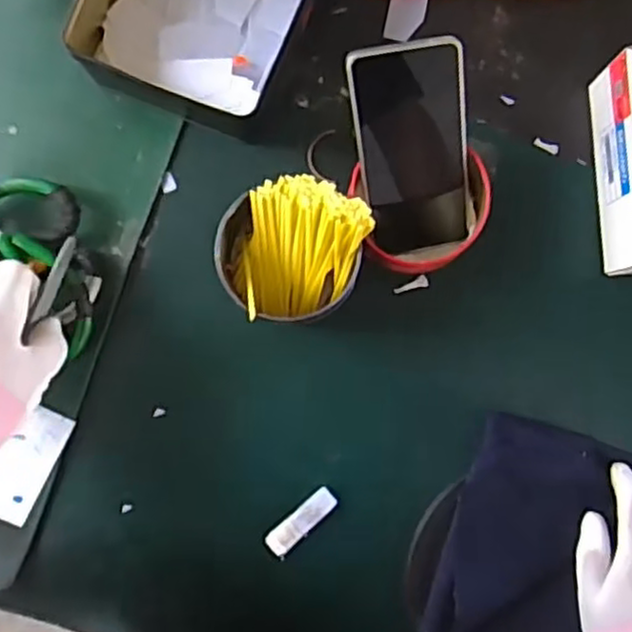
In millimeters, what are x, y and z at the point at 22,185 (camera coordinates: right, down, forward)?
(-209, -97, 545)

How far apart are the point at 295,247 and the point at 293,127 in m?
0.12

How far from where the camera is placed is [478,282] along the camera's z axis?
57.1 centimetres

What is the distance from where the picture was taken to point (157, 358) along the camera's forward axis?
0.56 metres

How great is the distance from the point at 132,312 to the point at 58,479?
0.427ft

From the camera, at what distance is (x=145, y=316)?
0.56 meters

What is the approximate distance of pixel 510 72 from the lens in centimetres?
56.2

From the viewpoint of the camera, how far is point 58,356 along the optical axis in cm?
51.7

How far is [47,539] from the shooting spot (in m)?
0.56

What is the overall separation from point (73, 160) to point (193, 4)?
15.1cm

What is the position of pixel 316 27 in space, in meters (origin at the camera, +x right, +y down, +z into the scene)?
(0.000, -0.240, 0.571)

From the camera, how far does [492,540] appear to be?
1.756 ft

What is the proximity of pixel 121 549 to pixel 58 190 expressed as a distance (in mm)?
269

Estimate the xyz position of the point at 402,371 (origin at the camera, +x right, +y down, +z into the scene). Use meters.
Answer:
(0.072, 0.045, 0.574)

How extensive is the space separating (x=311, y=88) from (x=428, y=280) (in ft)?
0.60

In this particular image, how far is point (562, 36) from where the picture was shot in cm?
56.0

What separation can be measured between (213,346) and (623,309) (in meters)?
0.33

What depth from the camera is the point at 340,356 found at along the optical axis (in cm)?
56.9
